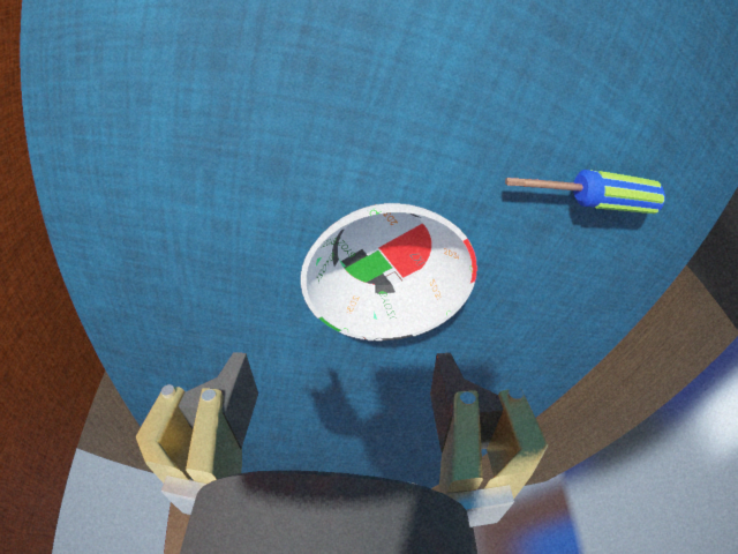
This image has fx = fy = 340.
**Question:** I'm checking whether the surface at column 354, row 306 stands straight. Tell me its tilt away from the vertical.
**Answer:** 29°

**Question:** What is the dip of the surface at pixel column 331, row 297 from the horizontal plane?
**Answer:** 62°

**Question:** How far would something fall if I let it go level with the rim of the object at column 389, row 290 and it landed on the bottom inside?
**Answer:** 0.03 meters

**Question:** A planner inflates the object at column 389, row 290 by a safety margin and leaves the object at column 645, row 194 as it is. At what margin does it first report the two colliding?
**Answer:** 0.04 meters

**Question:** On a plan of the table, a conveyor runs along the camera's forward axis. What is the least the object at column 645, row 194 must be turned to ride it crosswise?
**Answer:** 0°

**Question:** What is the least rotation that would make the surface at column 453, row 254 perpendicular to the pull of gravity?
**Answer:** 61°

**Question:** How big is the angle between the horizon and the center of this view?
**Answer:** 48°

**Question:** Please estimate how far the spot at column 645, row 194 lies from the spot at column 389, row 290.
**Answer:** 0.17 meters

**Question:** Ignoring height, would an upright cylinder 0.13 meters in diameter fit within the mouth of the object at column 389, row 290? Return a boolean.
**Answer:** false

